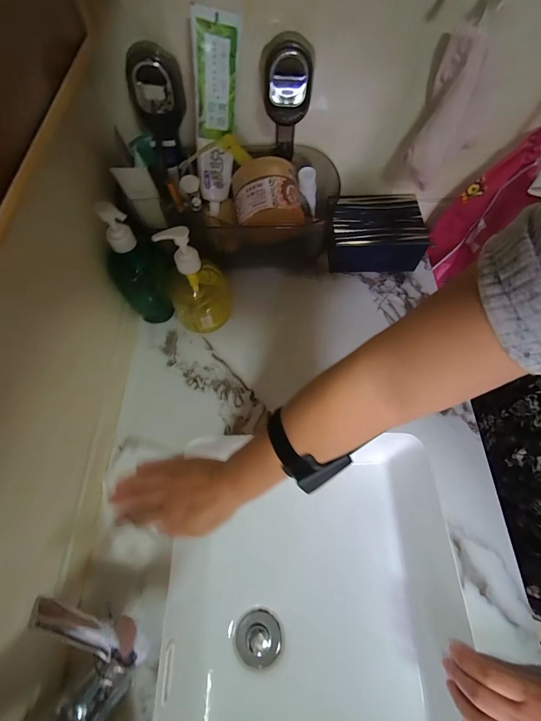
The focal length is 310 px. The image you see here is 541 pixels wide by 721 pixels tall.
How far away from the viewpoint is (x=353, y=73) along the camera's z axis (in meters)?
0.416

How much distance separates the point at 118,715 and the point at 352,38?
807mm

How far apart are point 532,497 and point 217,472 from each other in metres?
0.396

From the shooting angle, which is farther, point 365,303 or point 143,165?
point 365,303

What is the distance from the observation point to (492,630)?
13.28 inches

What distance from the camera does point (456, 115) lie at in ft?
1.309

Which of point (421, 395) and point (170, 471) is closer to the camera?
point (421, 395)

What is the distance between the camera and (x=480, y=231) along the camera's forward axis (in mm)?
537

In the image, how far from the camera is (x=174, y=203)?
41.9 centimetres

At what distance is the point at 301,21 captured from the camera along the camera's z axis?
356mm

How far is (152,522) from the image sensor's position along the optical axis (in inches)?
14.21

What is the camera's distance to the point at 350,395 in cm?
27.8

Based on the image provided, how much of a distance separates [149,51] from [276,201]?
212mm

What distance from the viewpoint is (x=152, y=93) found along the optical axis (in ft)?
1.244

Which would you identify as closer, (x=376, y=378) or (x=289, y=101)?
(x=376, y=378)

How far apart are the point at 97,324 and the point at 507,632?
64.6 centimetres

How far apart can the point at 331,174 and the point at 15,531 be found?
2.092 ft

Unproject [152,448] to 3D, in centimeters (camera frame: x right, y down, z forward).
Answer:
(-15.9, 11.8, 41.6)

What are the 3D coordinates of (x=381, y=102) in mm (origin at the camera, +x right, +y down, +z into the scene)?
(162, -378, 454)

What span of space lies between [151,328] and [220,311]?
0.387 ft

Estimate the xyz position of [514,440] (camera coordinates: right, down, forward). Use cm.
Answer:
(32.5, 10.7, 41.3)
